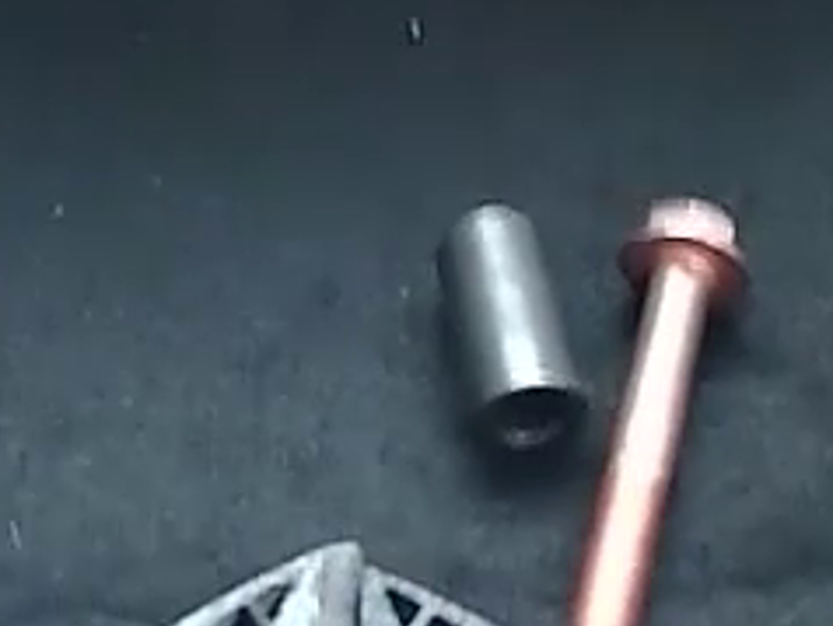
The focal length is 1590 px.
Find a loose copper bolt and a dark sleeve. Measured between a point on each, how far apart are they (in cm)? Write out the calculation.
Loose copper bolt: at (642, 424), depth: about 23.4 cm
Dark sleeve: at (512, 330), depth: about 23.4 cm
Difference across the image: about 2.4 cm
Depth difference = 23.4 - 23.4 = 0.0 cm
Distance = sqrt(difference across the image^2 + depth difference^2) = sqrt(2.4^2 + 0.0^2) = 2.4 cm
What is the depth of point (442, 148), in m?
0.28
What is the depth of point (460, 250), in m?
0.24
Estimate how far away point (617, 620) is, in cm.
21.5
